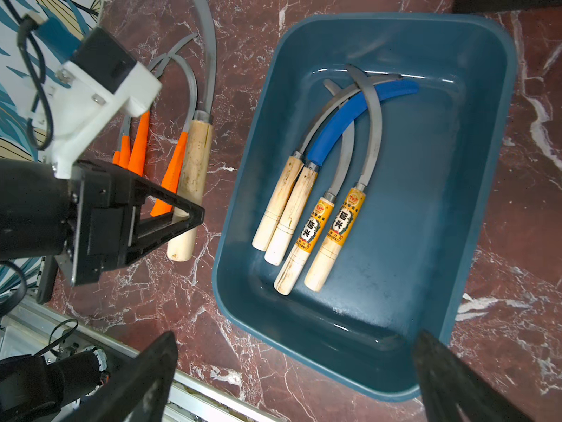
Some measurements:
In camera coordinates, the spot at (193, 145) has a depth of 23 cm.
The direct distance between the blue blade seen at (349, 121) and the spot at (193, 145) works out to 20 cm.
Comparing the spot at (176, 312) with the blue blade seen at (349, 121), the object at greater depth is the spot at (176, 312).
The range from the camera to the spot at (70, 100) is 16 cm.
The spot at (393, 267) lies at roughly 28 cm from the camera.
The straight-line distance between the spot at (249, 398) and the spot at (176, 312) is 17 cm.
